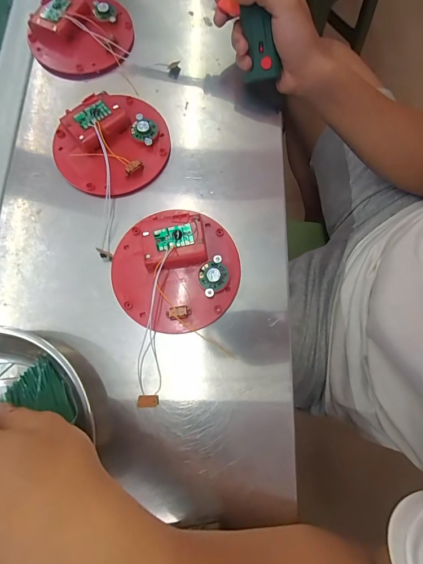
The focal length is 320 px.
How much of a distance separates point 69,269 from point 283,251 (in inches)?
8.65

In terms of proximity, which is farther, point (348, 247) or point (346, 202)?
point (346, 202)

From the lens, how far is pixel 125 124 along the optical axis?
347mm

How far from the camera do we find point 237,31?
1.084ft

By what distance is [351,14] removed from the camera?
97.5 cm

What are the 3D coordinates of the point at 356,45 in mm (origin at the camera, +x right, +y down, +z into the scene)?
(500, -813, 1016)

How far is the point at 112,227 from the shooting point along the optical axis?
33.9 centimetres

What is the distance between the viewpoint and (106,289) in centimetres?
32.4

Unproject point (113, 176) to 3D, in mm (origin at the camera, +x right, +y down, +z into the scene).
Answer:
(-102, -113, 339)

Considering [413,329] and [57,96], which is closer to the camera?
[413,329]

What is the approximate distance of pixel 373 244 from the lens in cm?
41.3

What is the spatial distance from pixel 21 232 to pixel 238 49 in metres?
0.299

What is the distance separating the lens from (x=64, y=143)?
1.144 feet

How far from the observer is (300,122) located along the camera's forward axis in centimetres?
52.8

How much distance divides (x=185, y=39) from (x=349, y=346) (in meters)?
0.513

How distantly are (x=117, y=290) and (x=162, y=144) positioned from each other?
169mm

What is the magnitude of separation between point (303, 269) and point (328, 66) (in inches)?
10.70

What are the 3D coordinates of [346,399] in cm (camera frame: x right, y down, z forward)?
(17.2, 14.7, 40.5)

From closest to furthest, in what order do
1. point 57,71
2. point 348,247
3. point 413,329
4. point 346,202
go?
point 413,329, point 57,71, point 348,247, point 346,202

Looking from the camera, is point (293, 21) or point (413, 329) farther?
point (293, 21)

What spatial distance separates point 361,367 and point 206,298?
0.221 m

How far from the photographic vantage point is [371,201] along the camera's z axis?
477mm

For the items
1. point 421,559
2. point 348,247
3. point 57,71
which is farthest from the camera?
point 348,247
